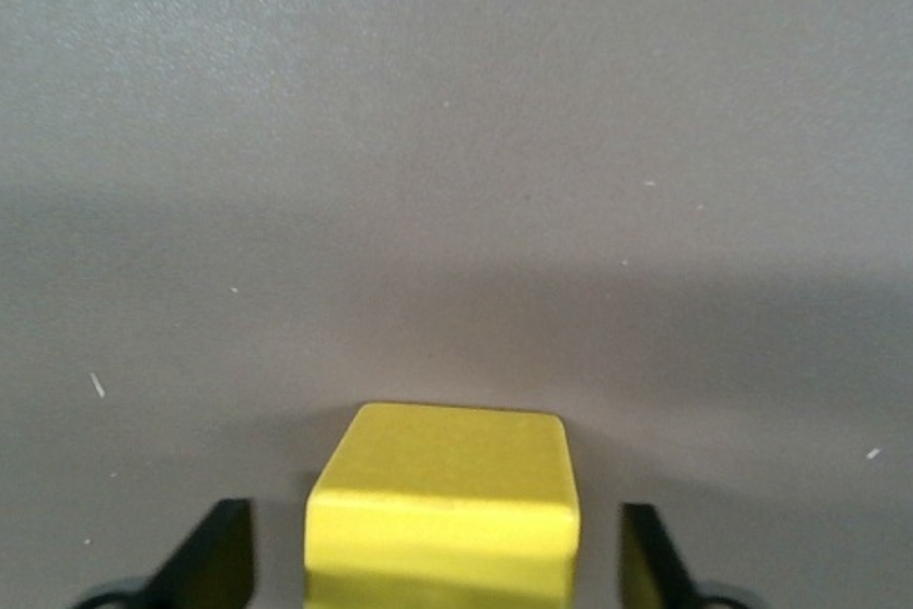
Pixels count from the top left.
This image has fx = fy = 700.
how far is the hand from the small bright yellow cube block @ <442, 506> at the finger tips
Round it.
Roughly 0.04 m.
